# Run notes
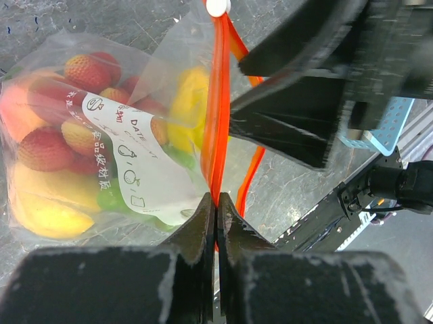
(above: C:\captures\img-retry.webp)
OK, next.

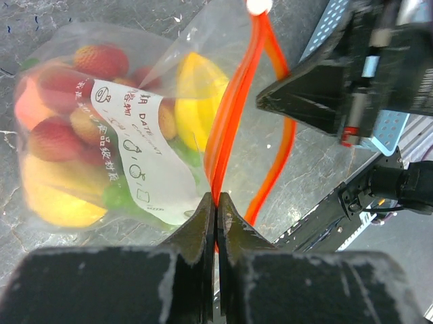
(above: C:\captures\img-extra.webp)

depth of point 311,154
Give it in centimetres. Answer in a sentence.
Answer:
Point 311,154 sits about 46.9 cm away.
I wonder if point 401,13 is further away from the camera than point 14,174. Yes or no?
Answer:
no
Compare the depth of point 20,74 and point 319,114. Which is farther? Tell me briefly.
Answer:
Looks like point 20,74.
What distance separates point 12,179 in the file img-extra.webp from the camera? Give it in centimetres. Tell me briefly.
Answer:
Maybe 27.6 cm.
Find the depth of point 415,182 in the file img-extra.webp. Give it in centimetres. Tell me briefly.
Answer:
44.4 cm.
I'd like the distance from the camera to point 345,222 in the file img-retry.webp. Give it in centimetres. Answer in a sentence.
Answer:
Its depth is about 52.3 cm.
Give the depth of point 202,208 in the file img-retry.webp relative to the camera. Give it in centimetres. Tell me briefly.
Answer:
Approximately 11.5 cm.
